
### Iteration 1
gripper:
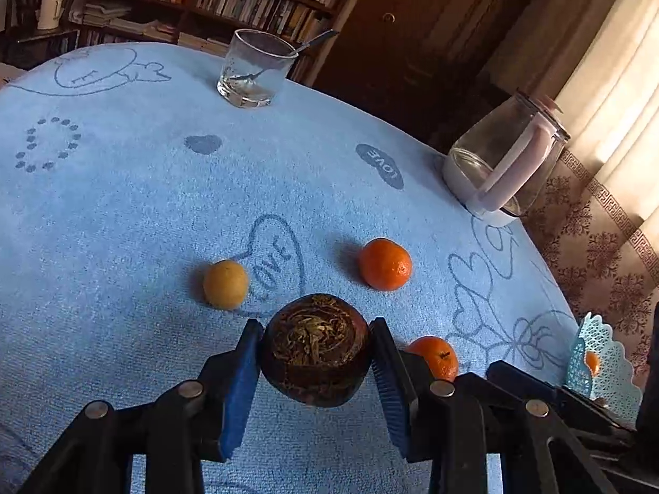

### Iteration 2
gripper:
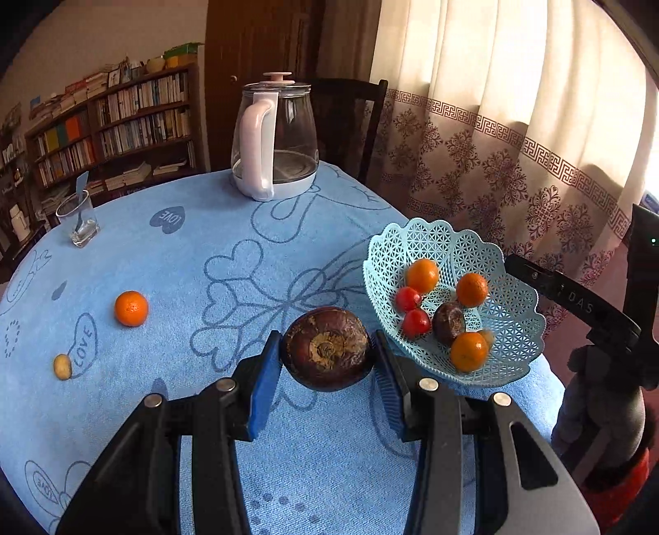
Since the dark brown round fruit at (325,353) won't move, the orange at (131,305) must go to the right in the image to meet it.
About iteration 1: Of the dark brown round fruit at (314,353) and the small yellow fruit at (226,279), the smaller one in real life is the small yellow fruit.
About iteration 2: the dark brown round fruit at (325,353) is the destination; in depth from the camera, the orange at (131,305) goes closer
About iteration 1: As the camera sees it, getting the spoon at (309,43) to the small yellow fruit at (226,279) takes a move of 0.038 m to the left, 0.224 m down and 0.129 m back.
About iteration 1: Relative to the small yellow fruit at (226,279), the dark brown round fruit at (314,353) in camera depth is closer.
